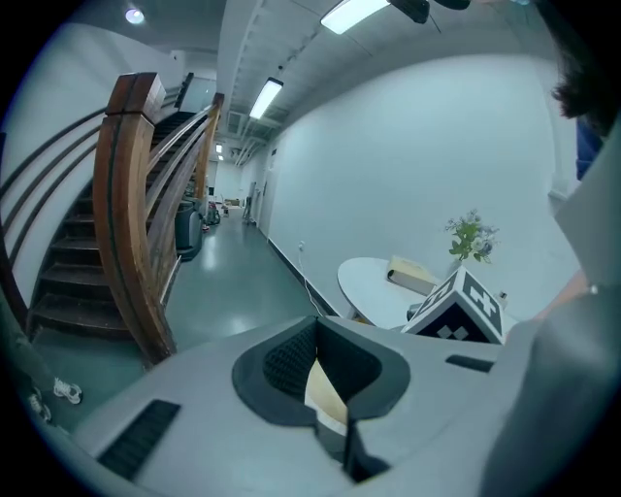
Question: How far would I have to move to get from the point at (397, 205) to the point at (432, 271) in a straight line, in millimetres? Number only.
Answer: 408

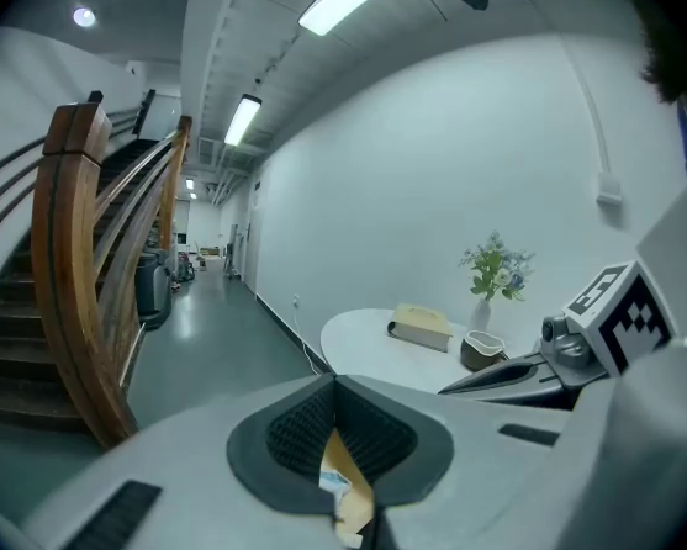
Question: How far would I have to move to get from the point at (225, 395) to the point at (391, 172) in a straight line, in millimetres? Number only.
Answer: 1557

